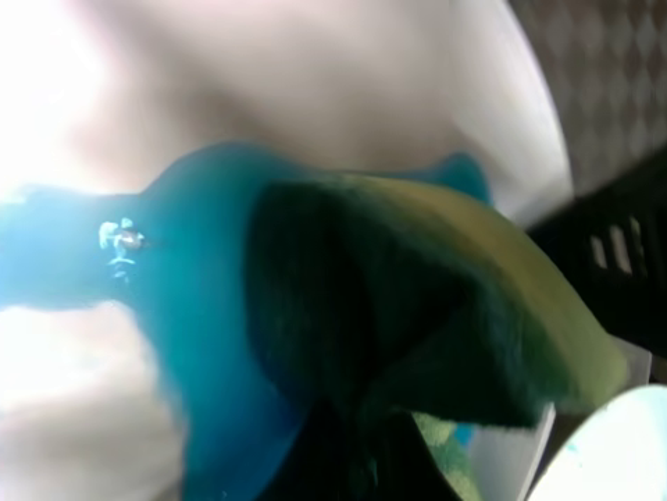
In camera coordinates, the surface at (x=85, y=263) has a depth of 3.0 inches.
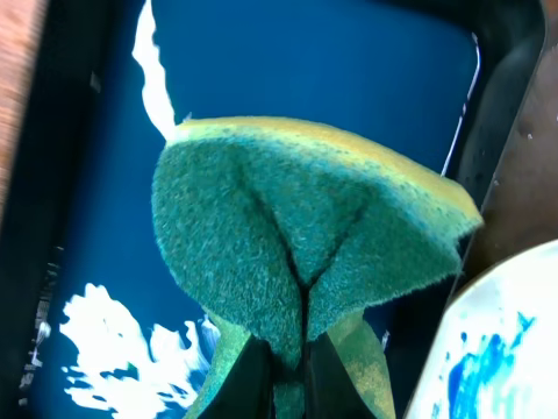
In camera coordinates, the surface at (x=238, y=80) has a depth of 7.1 inches.
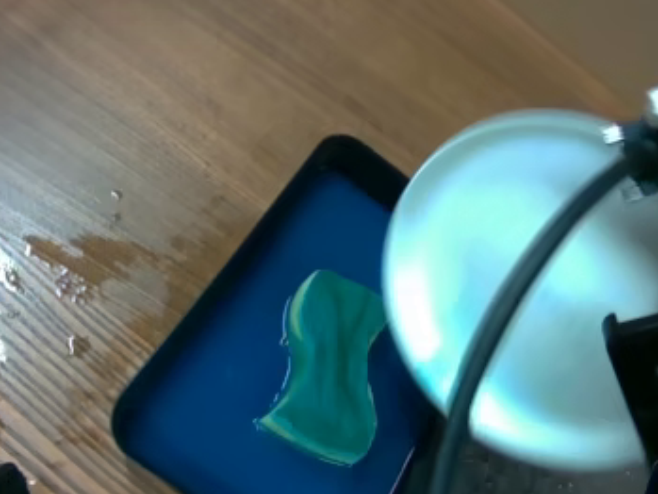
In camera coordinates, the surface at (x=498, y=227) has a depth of 11.4 inches.
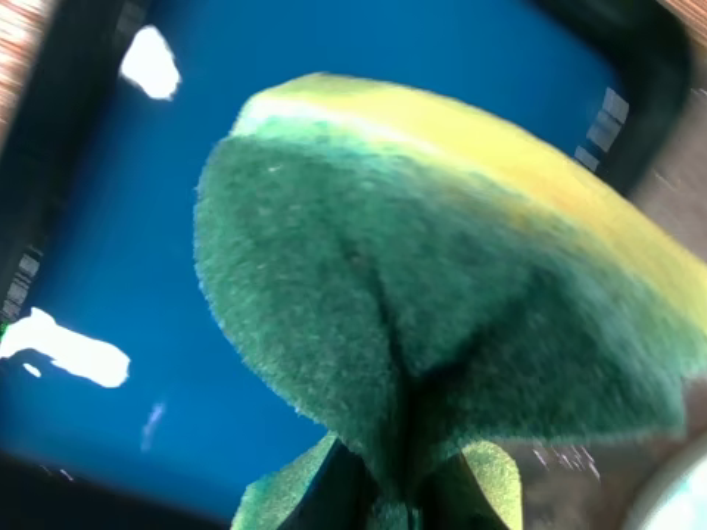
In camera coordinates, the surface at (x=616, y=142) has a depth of 7.0 inches.
